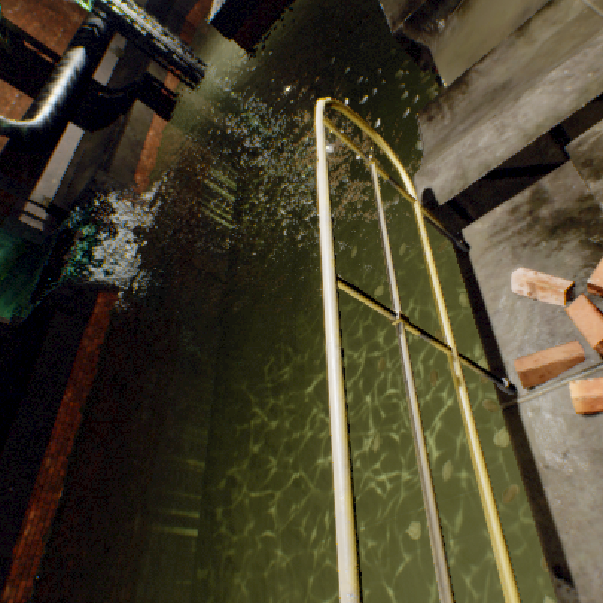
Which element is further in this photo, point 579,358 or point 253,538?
point 253,538

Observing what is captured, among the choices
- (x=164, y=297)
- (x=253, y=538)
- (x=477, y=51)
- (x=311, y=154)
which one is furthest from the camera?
(x=311, y=154)

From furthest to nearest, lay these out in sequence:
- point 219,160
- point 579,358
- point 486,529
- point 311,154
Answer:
1. point 219,160
2. point 311,154
3. point 486,529
4. point 579,358

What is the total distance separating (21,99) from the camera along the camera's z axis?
17.3m

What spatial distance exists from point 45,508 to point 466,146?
10191 millimetres

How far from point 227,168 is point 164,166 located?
3.07m

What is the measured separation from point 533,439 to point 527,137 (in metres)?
1.65

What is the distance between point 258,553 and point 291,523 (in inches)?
39.4

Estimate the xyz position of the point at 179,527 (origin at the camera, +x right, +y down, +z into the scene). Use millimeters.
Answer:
(-2646, 5080, 11159)

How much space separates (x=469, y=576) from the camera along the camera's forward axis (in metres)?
7.18

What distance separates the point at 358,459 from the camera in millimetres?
10010

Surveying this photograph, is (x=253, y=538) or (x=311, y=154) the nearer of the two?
(x=253, y=538)

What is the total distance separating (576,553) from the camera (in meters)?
1.79

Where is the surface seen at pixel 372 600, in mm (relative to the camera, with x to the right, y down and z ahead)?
(1309, 5326, 8349)

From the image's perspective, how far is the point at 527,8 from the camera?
153 inches

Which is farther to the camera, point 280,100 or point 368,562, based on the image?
point 280,100

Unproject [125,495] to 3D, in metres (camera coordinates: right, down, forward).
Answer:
(-3.65, 4.13, 10.78)

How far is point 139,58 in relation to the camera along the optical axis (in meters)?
21.5

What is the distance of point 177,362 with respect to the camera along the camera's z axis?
13.3 metres

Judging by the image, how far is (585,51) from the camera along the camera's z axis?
248 cm

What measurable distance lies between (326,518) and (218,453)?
3.84m

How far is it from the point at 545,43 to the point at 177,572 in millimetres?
11525

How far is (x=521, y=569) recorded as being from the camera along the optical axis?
6483 millimetres
